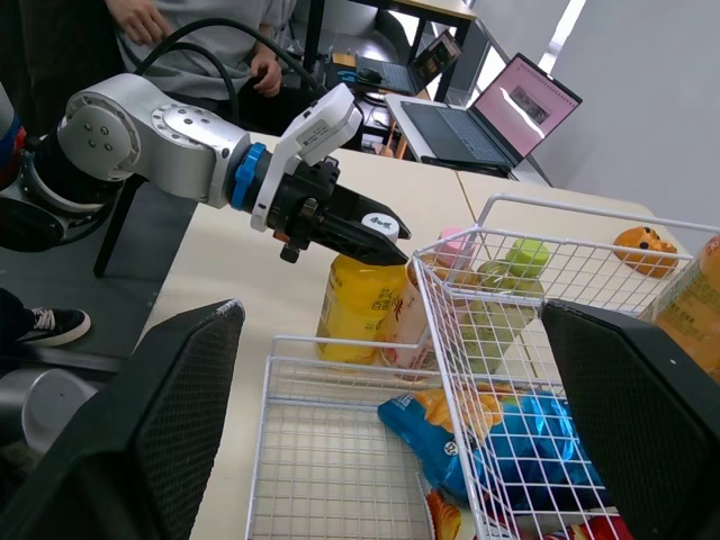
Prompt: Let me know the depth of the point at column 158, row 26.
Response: 856 millimeters

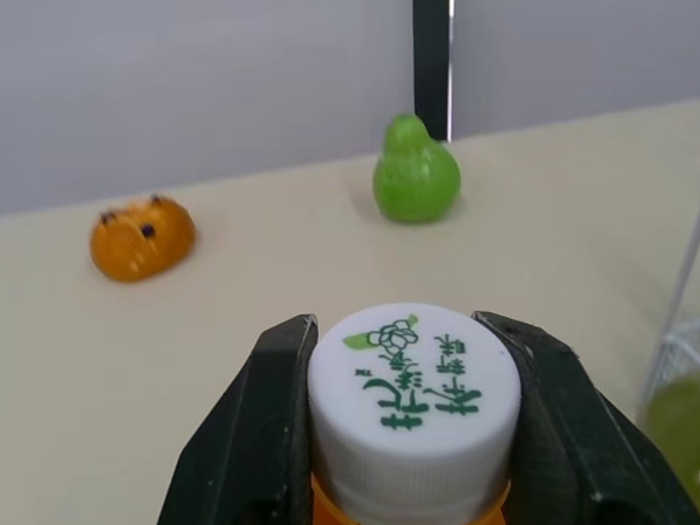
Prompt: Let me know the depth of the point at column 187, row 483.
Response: 60 millimeters

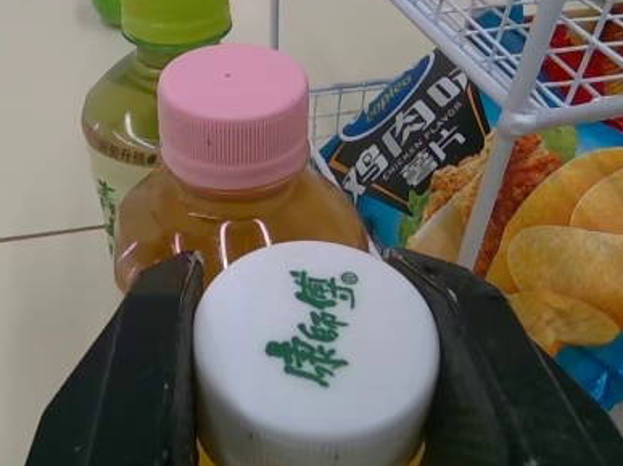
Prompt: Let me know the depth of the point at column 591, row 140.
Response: 199 millimeters

